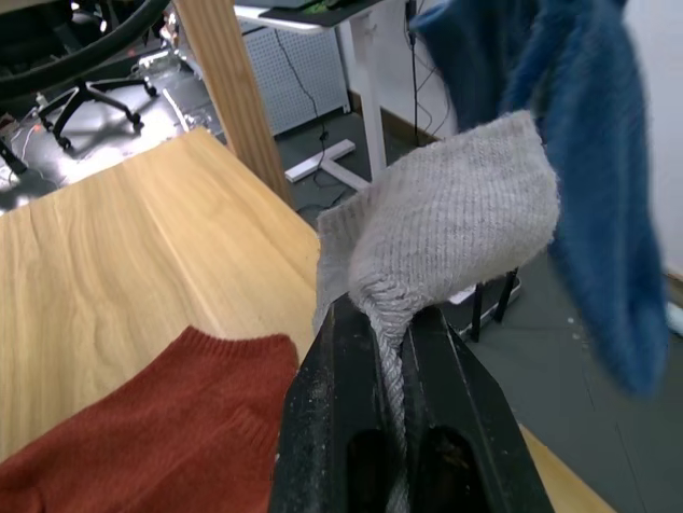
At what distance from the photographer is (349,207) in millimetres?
99

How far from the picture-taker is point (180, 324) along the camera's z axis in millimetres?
297

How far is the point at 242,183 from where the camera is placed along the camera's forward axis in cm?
41.7

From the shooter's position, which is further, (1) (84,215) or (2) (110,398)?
(1) (84,215)

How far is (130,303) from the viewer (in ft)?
1.06

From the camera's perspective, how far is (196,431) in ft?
0.77

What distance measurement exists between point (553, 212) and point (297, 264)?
0.26 meters

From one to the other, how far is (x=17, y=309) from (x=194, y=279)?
0.492 ft

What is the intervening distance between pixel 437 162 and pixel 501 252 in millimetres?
22

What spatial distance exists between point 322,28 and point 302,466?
0.95 meters

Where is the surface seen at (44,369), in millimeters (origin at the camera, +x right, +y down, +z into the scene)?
(-207, 79, 288)

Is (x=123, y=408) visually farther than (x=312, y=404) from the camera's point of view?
Yes

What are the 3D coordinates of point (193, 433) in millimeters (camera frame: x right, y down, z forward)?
(-83, 99, 233)

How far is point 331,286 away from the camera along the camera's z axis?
0.329 feet

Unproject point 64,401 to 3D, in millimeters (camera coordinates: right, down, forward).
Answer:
(-178, 93, 265)

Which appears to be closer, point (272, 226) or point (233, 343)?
point (233, 343)

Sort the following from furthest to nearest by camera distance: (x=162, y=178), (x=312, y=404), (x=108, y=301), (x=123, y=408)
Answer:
(x=162, y=178), (x=108, y=301), (x=123, y=408), (x=312, y=404)

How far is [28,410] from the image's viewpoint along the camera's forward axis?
0.27m

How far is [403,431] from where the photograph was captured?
6.5 centimetres

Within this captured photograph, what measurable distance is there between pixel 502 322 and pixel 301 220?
2.710 feet

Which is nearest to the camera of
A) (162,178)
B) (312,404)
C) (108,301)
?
(312,404)

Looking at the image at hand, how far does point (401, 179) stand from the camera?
86 millimetres

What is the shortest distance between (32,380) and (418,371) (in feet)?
1.05
